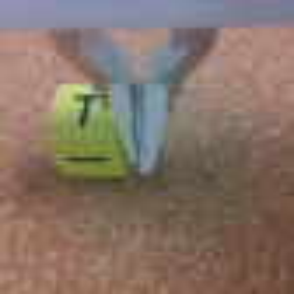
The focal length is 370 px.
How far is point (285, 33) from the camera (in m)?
0.257
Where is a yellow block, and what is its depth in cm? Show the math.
Location: (82, 134)
Endpoints: (47, 131), (117, 131)
Size in the image = 117 - 47 = 70 px
True size: about 3.2 cm
Depth = focal length * true size / size in the image = 370 * 3.2 / 70 = 16.9 cm
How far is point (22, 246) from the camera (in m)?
0.169
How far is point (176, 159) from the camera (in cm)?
19.6
